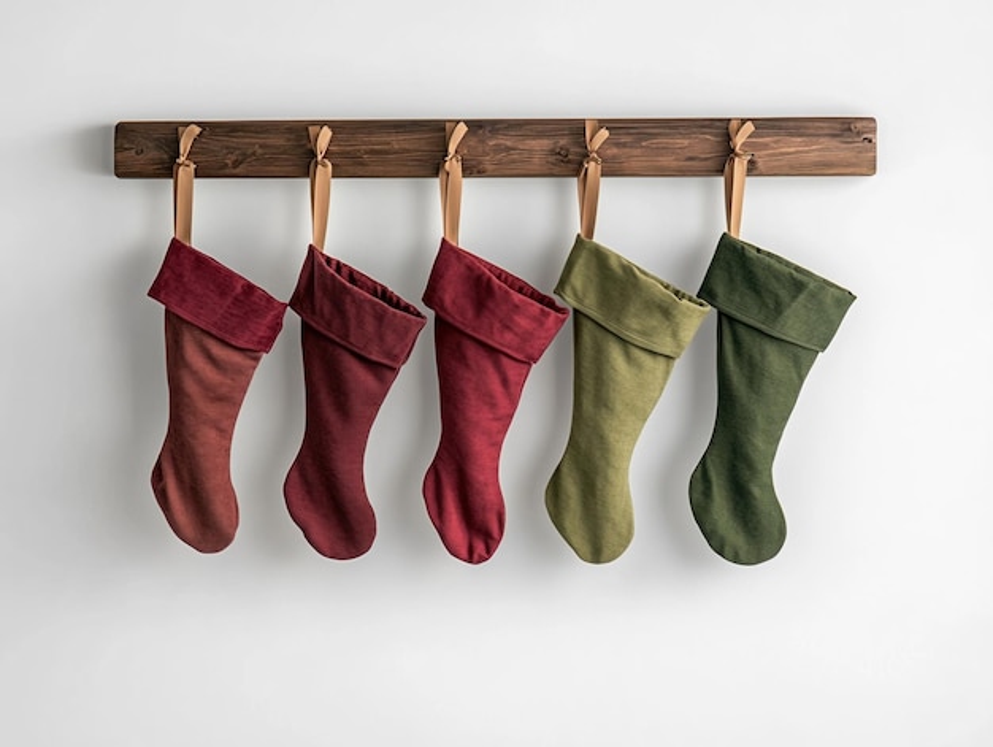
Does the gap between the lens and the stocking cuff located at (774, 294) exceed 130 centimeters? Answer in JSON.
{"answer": true}
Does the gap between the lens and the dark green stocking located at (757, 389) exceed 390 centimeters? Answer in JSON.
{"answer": false}
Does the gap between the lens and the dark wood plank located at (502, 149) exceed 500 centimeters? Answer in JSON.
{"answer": false}
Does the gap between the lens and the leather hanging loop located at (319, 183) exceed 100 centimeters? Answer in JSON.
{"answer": true}
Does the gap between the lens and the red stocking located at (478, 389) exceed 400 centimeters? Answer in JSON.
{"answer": false}
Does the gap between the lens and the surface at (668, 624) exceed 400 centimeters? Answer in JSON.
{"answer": false}
